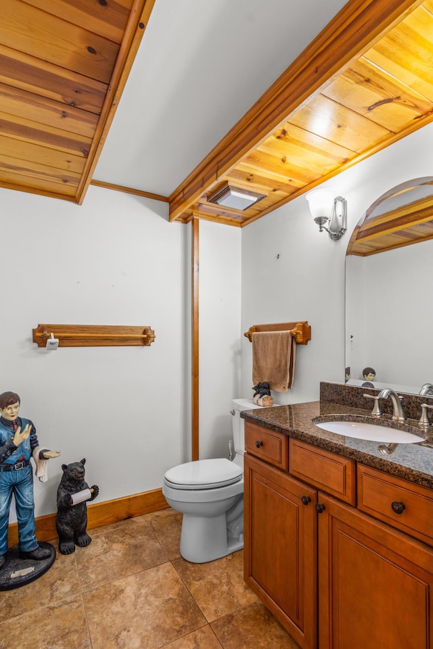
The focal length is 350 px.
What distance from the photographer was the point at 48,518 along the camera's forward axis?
2146 millimetres

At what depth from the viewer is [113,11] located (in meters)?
0.98

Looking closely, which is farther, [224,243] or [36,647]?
[224,243]

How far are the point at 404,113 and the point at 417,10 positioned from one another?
471 millimetres

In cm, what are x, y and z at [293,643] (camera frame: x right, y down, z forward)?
(32, 131, 142)

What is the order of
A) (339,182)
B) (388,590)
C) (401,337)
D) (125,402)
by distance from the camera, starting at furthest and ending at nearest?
(125,402), (339,182), (401,337), (388,590)

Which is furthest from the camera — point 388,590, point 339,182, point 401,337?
point 339,182

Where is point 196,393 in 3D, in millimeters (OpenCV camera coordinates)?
(-153, 531, 2646)

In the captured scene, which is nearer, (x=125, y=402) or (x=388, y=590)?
(x=388, y=590)

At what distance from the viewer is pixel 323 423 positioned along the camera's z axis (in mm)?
1567

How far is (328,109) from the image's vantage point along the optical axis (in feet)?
4.86

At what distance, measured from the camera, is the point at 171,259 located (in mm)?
2676

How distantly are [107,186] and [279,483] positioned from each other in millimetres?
2158

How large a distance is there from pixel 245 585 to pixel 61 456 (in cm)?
133

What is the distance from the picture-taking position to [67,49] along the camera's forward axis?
1108mm

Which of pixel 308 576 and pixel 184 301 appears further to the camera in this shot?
pixel 184 301

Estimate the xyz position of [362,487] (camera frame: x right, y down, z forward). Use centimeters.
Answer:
(46, 51, 108)

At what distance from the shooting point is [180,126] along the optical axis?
1774mm

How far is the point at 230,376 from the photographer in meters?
2.83

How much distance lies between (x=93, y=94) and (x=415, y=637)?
202 cm

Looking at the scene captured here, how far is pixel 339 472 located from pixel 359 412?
57 centimetres

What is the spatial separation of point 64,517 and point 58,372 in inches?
33.8

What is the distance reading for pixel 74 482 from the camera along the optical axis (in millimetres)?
2082
